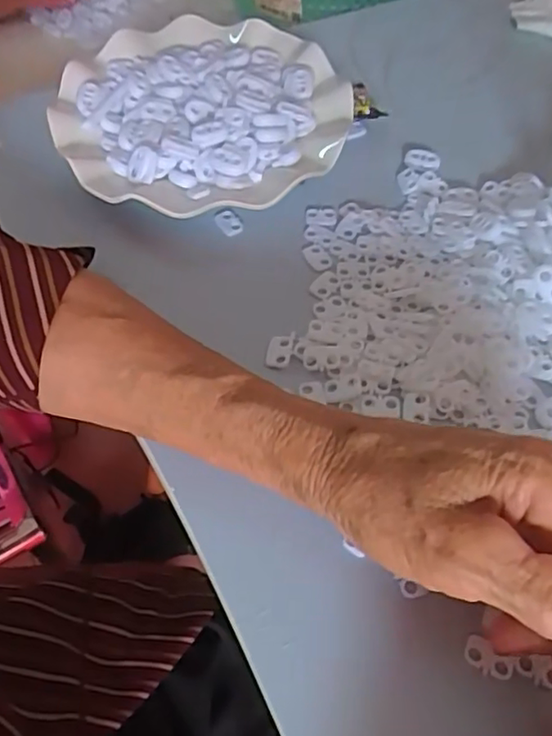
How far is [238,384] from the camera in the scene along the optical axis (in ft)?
0.79

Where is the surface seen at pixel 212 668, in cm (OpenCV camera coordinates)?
(-4.3, 20.2, 41.8)

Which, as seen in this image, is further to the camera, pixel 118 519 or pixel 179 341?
pixel 118 519

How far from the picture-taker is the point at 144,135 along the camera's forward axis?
36.8 centimetres

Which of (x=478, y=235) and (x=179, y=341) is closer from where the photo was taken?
(x=179, y=341)

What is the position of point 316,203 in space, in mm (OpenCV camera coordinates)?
(24, -98, 368)

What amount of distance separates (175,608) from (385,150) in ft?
1.12

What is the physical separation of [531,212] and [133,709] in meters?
0.37

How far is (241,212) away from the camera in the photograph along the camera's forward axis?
357mm

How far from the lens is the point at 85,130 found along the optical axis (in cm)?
37.8

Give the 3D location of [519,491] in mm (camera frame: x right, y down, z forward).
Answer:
(75, 38, 190)

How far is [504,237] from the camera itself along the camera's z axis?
0.34 meters

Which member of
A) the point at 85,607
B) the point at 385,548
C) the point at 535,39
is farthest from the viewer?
the point at 535,39

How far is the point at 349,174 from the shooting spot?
1.287 feet

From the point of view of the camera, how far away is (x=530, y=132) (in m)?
0.41

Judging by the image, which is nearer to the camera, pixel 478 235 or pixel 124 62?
pixel 478 235

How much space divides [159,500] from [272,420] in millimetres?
821

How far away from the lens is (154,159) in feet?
1.16

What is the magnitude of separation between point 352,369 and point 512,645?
14.1 cm

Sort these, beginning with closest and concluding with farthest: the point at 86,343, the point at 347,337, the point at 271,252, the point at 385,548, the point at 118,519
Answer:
the point at 385,548
the point at 86,343
the point at 347,337
the point at 271,252
the point at 118,519

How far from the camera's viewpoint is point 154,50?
1.394 feet

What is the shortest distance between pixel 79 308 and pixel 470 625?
0.20 metres

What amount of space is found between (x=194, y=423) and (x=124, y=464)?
0.88m
